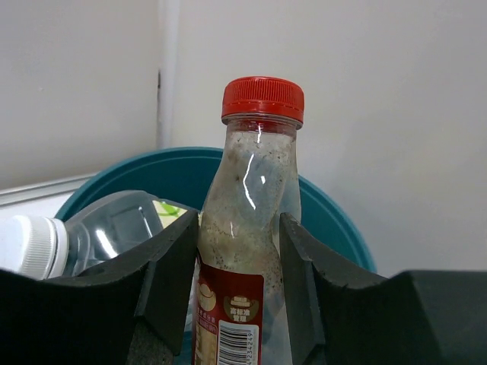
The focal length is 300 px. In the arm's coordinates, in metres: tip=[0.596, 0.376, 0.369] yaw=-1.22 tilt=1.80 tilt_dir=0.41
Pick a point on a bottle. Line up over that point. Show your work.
Bottle: at (251, 220)
Spot straight below the gripper: (238, 218)
Offset right in the picture ≈ 0.002 m
Offset up in the picture ≈ -0.017 m
Picture right, in the arm's axes = (cos(yaw), sin(yaw)) = (cos(-1.22), sin(-1.22)) = (0.344, -0.939)
Picture up, in the arm's axes = (-sin(yaw), cos(yaw)) = (0.939, 0.344)
Move = offset right × picture right + offset up × picture up = 0.002 × (0.344, -0.939) + (-0.017) × (0.939, 0.344) = (-0.015, -0.008) m
Goal = tip + move = (0.596, 0.376) + (-0.015, -0.008) = (0.581, 0.368) m
Length of the move = √((-0.015)² + (-0.008)²) = 0.017 m
Lined up to begin with (within 0.02 m)? 0.017 < 0.02, so yes
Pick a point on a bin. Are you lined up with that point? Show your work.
Bin: at (335, 220)
Spot straight below the gripper: (238, 218)
Offset right in the picture ≈ 0.107 m
Offset up in the picture ≈ 0.099 m
Picture right, in the arm's axes = (cos(yaw), sin(yaw)) = (cos(-1.22), sin(-1.22)) = (0.344, -0.939)
Picture up, in the arm's axes = (-sin(yaw), cos(yaw)) = (0.939, 0.344)
Move = offset right × picture right + offset up × picture up = 0.107 × (0.344, -0.939) + 0.099 × (0.939, 0.344) = (0.130, -0.066) m
Goal = tip + move = (0.596, 0.376) + (0.130, -0.066) = (0.726, 0.310) m
Length of the move = √(0.130² + (-0.066)²) = 0.146 m
Lined up (within 0.02 m)? 0.146 ≥ 0.02, so no
